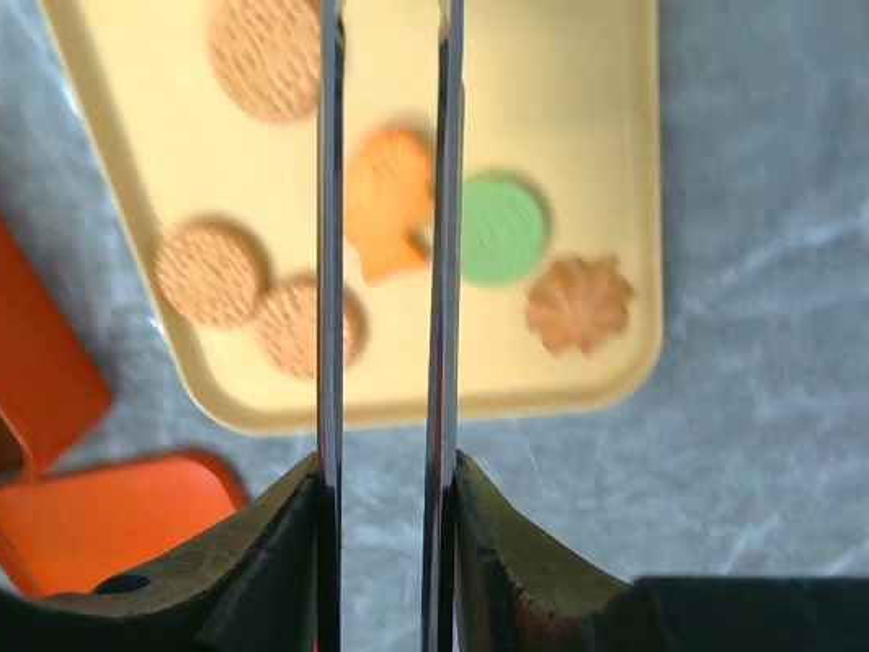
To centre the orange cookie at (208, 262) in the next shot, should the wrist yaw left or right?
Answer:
left
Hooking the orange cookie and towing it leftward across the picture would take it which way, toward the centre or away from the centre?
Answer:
away from the centre
